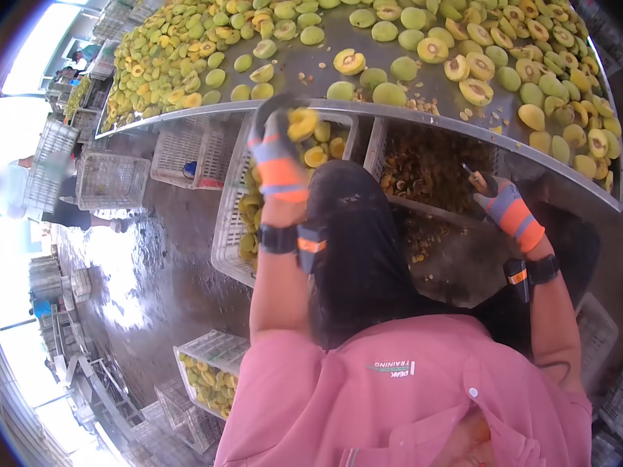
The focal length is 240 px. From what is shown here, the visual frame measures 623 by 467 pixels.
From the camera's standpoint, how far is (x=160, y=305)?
139.9cm

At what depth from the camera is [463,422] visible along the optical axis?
0.421 feet

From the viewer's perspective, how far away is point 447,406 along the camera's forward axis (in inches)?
5.63

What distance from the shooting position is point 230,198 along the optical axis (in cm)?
72.5

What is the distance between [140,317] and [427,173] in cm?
219.0

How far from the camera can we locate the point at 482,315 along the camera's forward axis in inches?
14.45

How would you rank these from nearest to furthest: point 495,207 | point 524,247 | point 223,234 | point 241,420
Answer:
1. point 241,420
2. point 524,247
3. point 495,207
4. point 223,234

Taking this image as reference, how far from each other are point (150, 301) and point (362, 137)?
1.751m

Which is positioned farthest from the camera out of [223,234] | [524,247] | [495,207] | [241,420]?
[223,234]

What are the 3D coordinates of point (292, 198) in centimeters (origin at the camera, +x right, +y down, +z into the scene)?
(-2.3, -4.2, 28.0)

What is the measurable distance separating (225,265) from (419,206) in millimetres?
600

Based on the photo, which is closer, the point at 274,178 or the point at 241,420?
the point at 241,420

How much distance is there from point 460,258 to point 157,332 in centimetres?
201.6

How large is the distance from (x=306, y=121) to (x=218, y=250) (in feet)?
1.927

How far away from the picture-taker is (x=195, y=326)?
1.268 metres

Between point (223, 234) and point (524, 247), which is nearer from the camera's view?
point (524, 247)

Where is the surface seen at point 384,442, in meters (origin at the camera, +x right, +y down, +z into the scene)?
(0.052, 0.157, 0.122)

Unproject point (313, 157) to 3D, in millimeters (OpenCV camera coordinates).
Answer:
(4, -205, 622)

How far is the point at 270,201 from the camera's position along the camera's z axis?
282 mm

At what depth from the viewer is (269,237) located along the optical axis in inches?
11.63

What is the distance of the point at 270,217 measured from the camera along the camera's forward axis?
28.5 cm

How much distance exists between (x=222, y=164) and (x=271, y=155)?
71.5 centimetres
